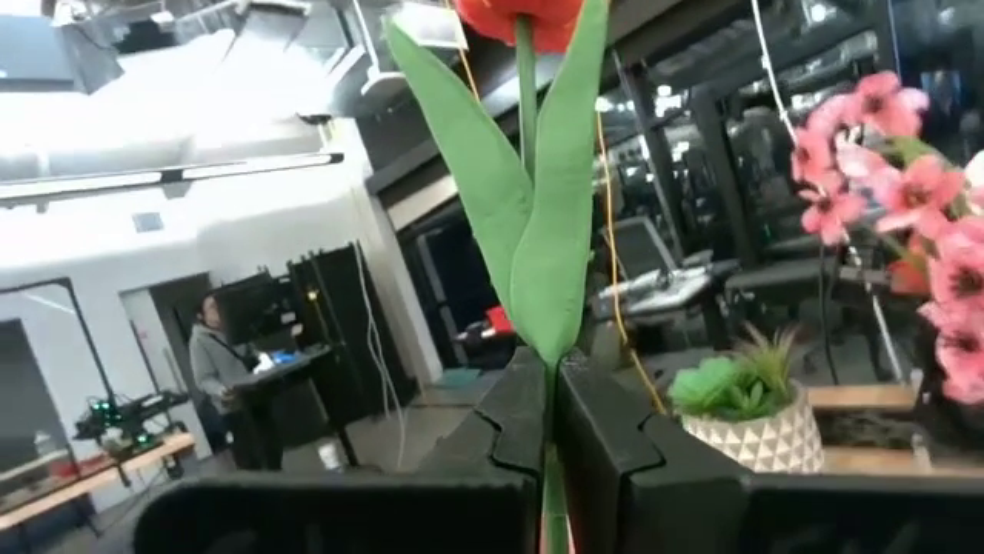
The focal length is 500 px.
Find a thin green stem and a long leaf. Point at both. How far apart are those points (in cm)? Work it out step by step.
Thin green stem: at (525, 23), depth ≈ 11.9 cm
Long leaf: at (483, 162), depth ≈ 10.5 cm
Offset across the image ≈ 3.8 cm
Depth offset = 11.9 − 10.5 = 1.4 cm
Total distance = √(offset across the image² + depth offset²) = √(3.8² + 1.4²) = 4.0 cm
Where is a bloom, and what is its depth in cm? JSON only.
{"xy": [883, 106], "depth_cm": 24.8}
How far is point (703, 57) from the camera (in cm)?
317.3
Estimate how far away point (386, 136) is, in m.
4.549
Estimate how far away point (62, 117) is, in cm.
298.6
